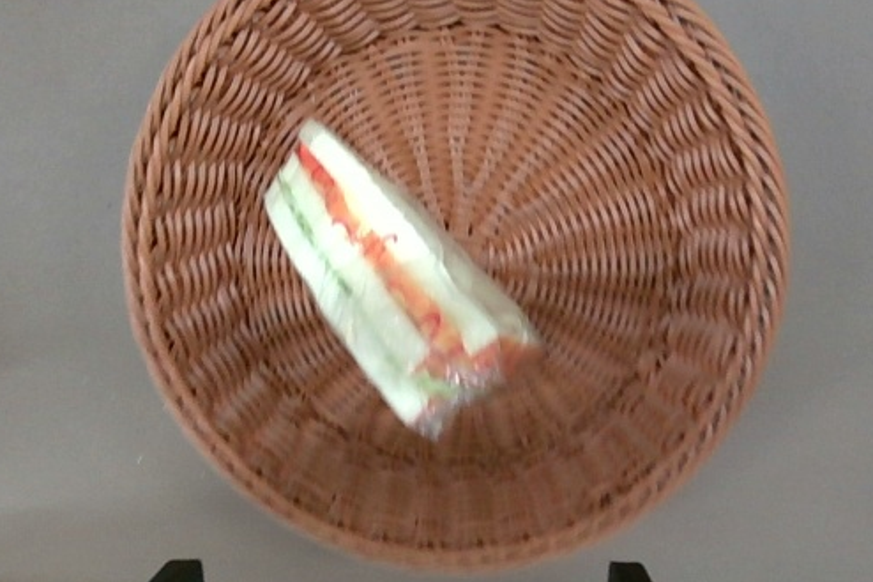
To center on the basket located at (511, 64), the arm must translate right.
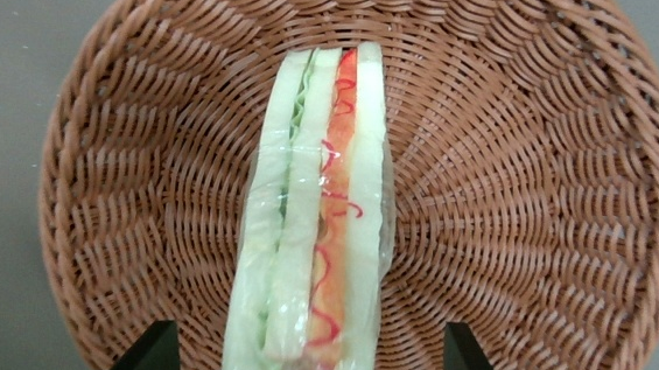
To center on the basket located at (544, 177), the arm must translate right.
